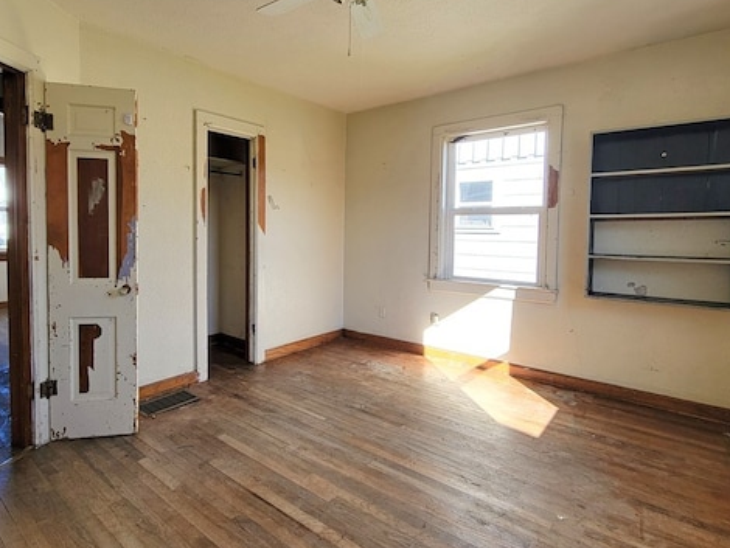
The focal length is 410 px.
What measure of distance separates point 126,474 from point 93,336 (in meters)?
0.83

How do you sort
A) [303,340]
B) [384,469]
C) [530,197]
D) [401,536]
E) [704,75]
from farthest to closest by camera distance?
[303,340], [530,197], [704,75], [384,469], [401,536]

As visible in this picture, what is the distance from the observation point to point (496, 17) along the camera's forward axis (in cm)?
250

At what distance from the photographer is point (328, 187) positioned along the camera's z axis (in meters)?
4.50

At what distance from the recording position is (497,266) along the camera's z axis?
152 inches

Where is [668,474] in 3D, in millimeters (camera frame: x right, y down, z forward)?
(1602, 1051, 2339)

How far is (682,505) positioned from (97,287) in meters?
3.27

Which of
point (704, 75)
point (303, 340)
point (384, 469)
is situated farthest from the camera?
point (303, 340)

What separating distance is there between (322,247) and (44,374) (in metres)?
2.70

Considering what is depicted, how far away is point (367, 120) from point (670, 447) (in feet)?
12.3

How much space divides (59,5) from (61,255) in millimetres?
1497

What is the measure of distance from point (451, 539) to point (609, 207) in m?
2.57

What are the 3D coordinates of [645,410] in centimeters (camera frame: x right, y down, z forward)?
(199, 96, 310)

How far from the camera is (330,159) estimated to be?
4.48m

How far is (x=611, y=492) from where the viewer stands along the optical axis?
2166mm

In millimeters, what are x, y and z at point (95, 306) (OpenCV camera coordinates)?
(-1623, 189, 2434)

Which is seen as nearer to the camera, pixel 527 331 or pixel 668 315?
pixel 668 315

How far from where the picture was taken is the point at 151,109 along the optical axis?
114 inches

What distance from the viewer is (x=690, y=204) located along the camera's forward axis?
2889mm

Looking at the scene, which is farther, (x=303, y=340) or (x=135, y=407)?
(x=303, y=340)

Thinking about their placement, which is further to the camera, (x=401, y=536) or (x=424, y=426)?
(x=424, y=426)

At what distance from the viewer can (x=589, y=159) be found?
322 cm

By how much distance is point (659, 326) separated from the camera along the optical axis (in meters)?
3.09
